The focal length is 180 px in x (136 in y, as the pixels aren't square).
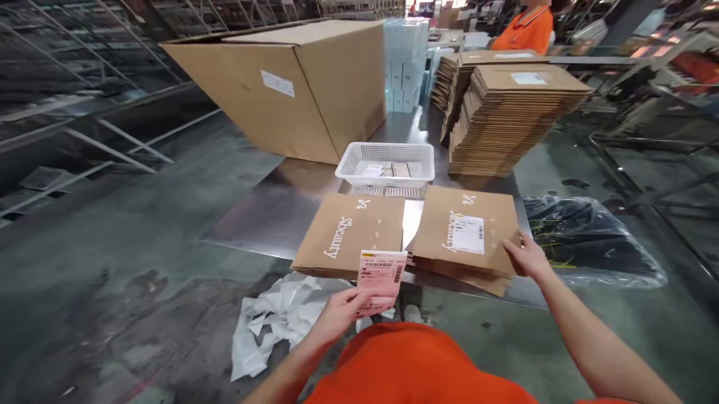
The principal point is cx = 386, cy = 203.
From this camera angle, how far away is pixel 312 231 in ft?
1.65

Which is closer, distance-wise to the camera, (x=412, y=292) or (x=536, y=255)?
(x=536, y=255)

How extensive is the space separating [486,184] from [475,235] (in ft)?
1.54

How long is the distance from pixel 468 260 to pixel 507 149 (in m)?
0.57

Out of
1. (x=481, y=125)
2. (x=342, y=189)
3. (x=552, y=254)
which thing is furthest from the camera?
(x=552, y=254)

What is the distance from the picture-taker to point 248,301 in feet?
3.87

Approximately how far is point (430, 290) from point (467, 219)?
0.97 meters

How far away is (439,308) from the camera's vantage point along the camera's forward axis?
1126 millimetres

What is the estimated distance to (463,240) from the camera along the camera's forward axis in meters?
0.46

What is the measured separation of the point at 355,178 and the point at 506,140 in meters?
0.62

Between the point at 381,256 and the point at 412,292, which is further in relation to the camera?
the point at 412,292

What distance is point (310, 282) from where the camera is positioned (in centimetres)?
116.8

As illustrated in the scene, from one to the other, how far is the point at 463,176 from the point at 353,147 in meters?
0.56

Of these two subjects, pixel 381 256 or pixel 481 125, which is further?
pixel 481 125

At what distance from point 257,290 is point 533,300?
60.91 inches

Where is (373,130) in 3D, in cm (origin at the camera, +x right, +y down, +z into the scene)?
(-8.0, -60.9, 111.6)

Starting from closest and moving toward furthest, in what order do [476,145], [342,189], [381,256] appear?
[381,256] → [476,145] → [342,189]

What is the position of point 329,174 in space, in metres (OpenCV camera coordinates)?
(-0.291, -0.200, 0.922)

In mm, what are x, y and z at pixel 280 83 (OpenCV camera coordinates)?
(-330, -497, 557)

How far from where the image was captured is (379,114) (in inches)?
43.02

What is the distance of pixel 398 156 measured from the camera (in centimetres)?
88.1

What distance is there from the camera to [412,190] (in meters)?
0.80

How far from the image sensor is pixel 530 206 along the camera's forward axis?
0.84 m
